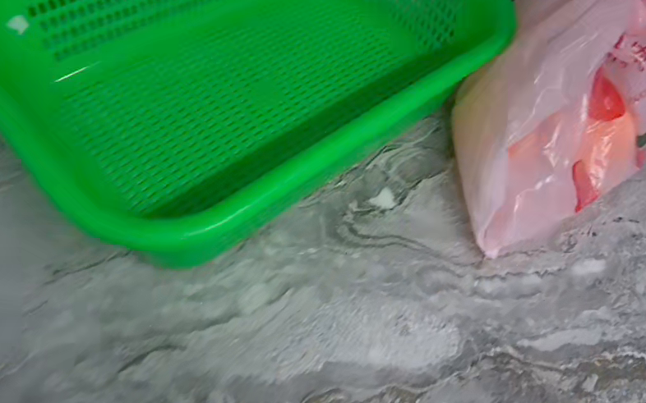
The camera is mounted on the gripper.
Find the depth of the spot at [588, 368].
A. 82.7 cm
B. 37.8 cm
B
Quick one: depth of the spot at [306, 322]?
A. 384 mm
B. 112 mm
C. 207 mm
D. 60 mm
A
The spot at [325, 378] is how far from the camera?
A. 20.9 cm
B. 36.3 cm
B
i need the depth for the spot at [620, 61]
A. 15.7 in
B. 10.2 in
A
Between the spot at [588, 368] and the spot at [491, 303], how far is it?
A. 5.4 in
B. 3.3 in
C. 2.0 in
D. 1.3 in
B
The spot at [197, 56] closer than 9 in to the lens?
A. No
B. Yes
A
